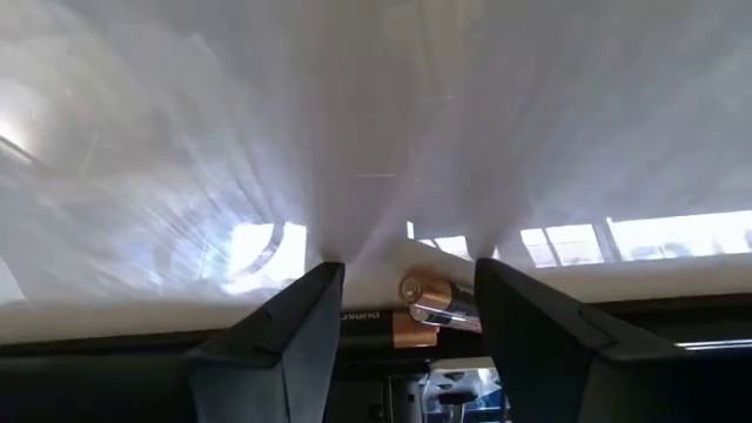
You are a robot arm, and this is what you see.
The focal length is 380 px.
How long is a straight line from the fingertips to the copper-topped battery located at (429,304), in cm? 1.1 centimeters.
